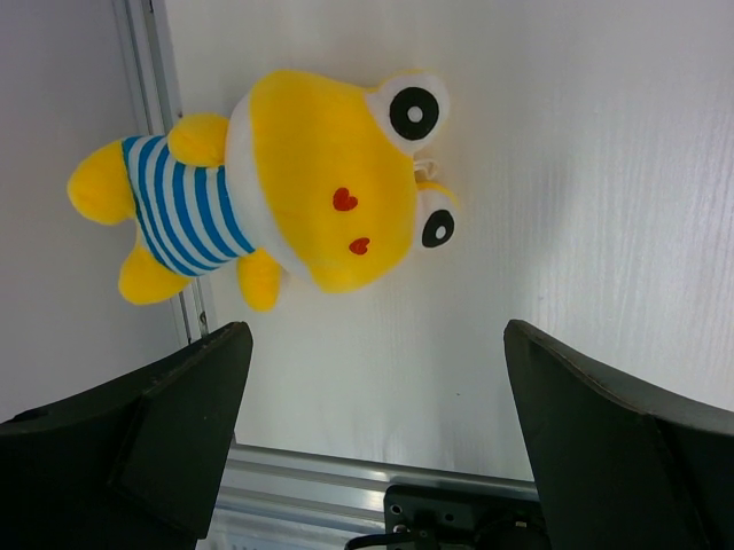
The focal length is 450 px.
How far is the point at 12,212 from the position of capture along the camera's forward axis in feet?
0.919

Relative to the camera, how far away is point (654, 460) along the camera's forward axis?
68 millimetres

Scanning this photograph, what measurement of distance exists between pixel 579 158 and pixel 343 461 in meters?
0.269

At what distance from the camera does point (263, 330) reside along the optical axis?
0.331 metres

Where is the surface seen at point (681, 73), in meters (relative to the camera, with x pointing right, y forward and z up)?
(0.154, 0.220, 0.101)

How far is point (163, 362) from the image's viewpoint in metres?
0.105

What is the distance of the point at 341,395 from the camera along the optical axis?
33.0cm

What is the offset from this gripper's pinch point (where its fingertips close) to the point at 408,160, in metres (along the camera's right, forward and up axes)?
(0.016, 0.066, 0.074)

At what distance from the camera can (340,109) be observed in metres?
0.204

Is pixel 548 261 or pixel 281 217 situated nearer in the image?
pixel 281 217

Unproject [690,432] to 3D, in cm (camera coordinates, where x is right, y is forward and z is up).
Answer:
(4.3, 6.0, -2.1)

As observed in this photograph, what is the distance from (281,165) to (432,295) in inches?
5.29

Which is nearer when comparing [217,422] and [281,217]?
[217,422]

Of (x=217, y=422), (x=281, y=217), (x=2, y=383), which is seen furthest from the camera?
(x=2, y=383)

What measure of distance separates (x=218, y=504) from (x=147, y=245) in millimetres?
257

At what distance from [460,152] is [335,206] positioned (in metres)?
0.097

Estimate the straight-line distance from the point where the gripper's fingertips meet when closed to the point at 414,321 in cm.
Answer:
15.1

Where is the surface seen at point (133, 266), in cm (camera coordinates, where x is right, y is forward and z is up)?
(-14.2, 26.5, 0.6)

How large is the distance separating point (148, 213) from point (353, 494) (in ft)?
0.843

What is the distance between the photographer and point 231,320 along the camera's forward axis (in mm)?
336

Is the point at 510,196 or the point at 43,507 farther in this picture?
the point at 510,196

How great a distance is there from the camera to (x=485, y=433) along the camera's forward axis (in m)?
0.308

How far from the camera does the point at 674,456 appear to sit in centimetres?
6.3

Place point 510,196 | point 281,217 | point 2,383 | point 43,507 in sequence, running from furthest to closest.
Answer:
1. point 2,383
2. point 510,196
3. point 281,217
4. point 43,507

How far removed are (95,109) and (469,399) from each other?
333 millimetres

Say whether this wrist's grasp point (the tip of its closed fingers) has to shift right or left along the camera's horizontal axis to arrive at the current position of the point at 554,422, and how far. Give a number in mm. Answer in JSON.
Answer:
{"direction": "right", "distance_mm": 43}

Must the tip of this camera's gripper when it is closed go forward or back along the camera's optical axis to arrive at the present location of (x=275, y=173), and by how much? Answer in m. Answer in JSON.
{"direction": "forward", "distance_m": 0.050}
